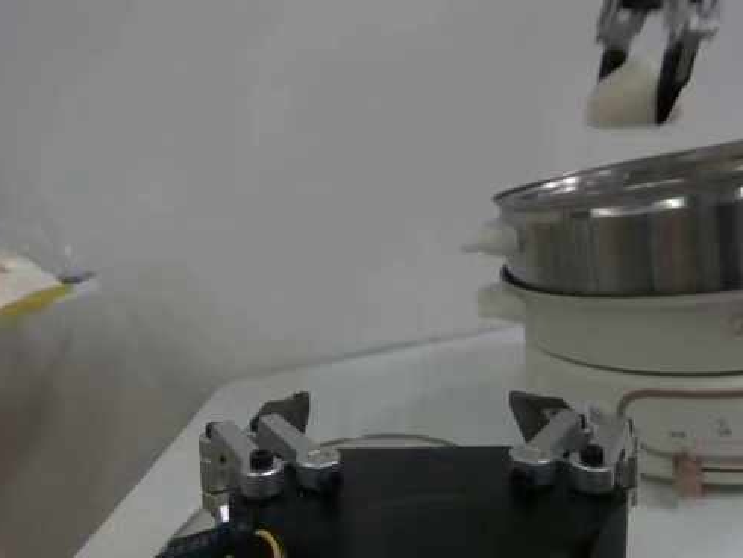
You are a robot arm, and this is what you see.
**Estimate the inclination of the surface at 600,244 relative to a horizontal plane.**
89°

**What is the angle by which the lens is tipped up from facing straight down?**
79°

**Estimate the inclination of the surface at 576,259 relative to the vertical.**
1°

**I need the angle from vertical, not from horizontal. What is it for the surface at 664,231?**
0°

